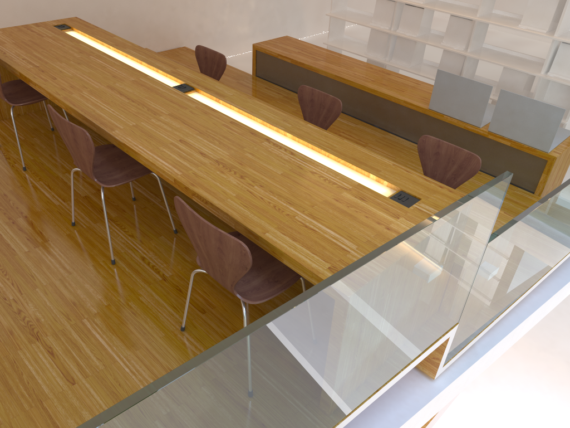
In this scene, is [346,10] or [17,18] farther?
[346,10]

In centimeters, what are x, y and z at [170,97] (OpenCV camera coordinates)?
(-59, -60, 253)

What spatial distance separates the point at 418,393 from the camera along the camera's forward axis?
2317 millimetres

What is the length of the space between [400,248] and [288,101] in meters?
3.68

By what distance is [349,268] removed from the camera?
4.22 ft

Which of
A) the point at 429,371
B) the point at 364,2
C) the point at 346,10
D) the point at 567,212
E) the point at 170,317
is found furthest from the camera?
the point at 364,2

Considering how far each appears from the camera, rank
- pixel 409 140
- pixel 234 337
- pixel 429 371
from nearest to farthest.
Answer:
1. pixel 234 337
2. pixel 429 371
3. pixel 409 140

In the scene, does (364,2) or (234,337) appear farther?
(364,2)

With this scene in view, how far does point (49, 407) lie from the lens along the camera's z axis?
1759 mm

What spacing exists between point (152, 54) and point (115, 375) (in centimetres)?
200

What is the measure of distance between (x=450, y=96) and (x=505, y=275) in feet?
6.45

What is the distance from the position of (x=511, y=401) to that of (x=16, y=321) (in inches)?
182

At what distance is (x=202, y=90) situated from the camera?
8.65ft

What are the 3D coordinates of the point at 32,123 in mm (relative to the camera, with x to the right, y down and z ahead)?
(-1810, -648, 3539)

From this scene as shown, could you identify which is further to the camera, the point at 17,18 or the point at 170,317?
the point at 17,18

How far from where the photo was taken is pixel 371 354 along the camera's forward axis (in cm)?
165

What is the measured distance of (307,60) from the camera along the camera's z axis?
4878 millimetres

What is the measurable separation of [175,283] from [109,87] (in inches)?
44.0

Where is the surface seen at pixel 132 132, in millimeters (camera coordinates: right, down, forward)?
(-678, -361, 2198)

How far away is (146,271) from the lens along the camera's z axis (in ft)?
7.72

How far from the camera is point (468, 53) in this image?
4.79 metres

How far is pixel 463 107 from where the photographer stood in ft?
12.5

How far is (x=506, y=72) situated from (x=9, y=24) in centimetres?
471
